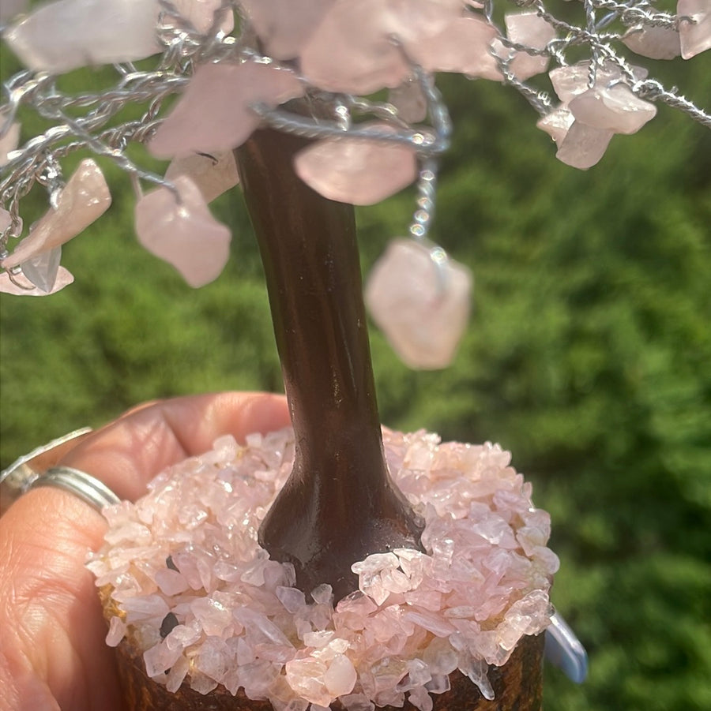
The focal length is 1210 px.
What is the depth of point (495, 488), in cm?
24.8
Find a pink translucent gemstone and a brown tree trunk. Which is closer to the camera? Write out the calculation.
Pink translucent gemstone: pixel (221, 107), depth: about 15.9 cm
Brown tree trunk: pixel (321, 376), depth: about 21.6 cm
Compare the depths: 15.9 < 21.6
Closer: pink translucent gemstone
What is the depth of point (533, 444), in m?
0.41
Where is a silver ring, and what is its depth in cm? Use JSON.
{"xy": [77, 485], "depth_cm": 28.1}
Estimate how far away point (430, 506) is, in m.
0.24
